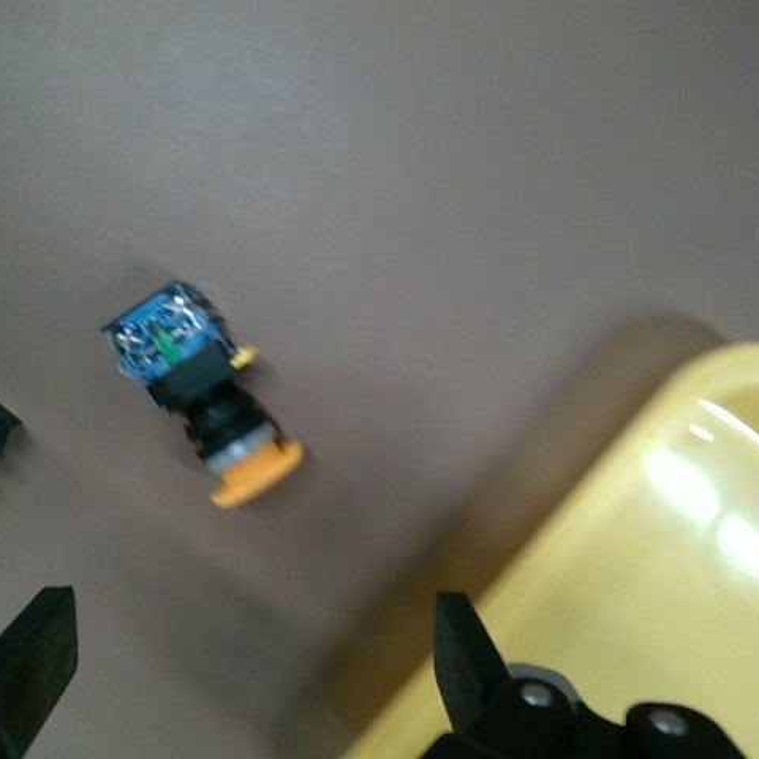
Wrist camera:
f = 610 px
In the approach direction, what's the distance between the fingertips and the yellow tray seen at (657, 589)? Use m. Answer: Roughly 0.082 m ahead of the tips.
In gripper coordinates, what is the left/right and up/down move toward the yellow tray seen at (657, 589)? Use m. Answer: The gripper should go 0.158 m right and 0.036 m down.
